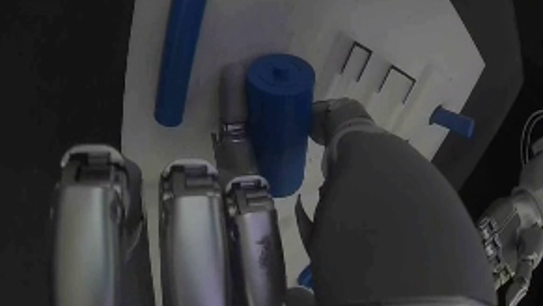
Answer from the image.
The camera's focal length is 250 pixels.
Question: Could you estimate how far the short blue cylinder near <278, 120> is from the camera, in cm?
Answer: 11.4

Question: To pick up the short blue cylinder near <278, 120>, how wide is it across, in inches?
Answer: 1.2

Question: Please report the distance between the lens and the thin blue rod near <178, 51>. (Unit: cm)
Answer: 9.6

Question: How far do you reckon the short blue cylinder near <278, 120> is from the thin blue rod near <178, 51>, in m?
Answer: 0.050

